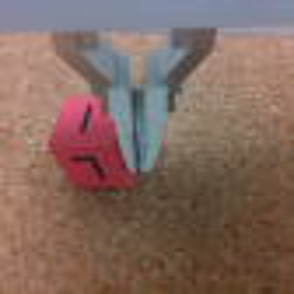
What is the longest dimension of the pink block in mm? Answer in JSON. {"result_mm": 47}
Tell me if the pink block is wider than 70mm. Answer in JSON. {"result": false}
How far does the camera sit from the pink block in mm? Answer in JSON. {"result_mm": 165}
